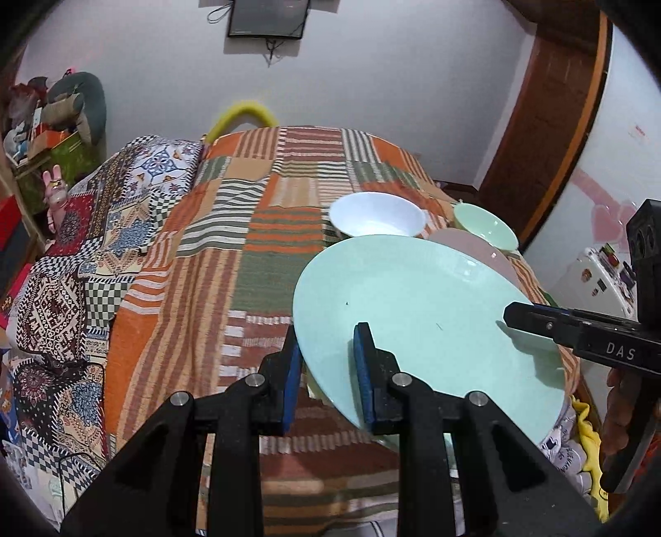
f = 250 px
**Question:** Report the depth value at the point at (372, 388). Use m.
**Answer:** Close to 0.075 metres.

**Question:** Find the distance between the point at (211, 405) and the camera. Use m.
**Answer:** About 0.068 metres from the camera.

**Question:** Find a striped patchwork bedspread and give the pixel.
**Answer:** (256, 231)

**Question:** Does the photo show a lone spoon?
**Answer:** no

